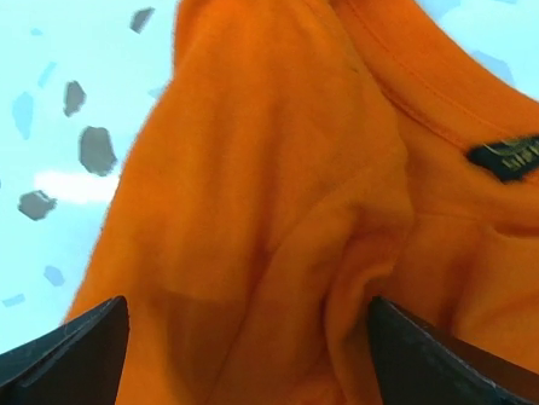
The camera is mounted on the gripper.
Q1. In which direction and by how much should the end effector translate sideways to align with the orange t-shirt located at (302, 183) in cm? Format: JSON Use signs: + is left.
A1. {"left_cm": -1.6}

Q2. Along the approach direction, how far must the gripper still advance to reach the orange t-shirt located at (302, 183) in cm? Format: JSON
A2. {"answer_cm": 1.9}

